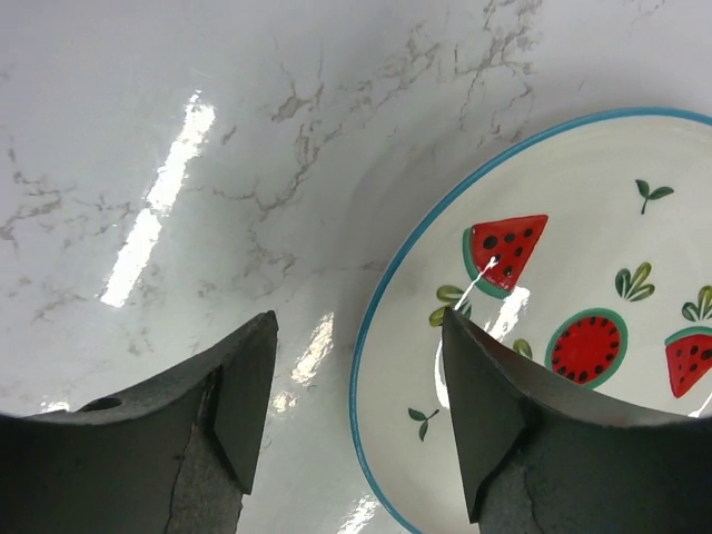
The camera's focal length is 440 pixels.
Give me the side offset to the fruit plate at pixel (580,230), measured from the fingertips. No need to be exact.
Right by 3 inches
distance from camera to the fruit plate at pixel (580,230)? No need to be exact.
7 inches
